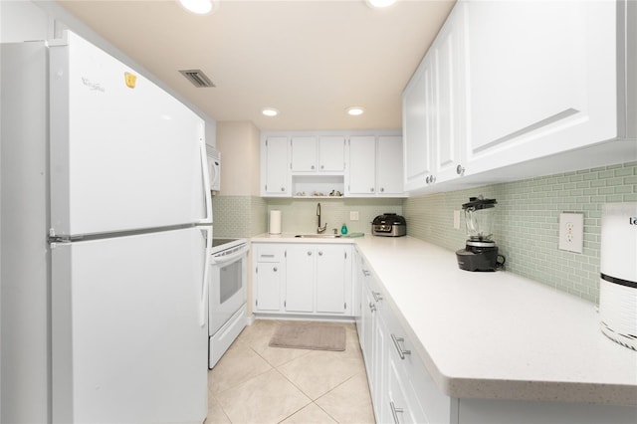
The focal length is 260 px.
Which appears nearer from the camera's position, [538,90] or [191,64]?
[538,90]

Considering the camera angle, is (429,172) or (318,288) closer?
(429,172)

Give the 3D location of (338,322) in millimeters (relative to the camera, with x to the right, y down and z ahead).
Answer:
(228, 1243, 2951)

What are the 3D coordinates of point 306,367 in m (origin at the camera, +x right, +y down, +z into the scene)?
(-0.10, 1.24, 2.09)

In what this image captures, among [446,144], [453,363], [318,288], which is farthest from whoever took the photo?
[318,288]

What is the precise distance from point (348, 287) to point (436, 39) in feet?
7.56

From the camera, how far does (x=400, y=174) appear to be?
3186 mm

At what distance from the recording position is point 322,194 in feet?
11.3

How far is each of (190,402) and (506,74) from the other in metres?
1.87

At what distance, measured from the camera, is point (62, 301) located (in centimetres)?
72

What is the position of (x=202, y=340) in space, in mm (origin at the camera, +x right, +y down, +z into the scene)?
(-615, 684, 1398)

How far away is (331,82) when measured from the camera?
1.99 metres

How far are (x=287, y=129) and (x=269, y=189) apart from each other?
0.77 metres

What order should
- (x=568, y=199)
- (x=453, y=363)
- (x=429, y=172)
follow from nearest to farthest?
(x=453, y=363) < (x=568, y=199) < (x=429, y=172)

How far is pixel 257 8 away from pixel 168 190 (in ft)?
3.16

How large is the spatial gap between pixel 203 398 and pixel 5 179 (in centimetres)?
131

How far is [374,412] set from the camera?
1.59 m

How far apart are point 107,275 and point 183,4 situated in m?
1.22

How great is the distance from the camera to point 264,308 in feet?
9.77

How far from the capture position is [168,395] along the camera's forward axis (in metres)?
1.11

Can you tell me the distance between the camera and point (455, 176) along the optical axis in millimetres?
1217

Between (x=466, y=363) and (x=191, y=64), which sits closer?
(x=466, y=363)

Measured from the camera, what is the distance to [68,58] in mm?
714
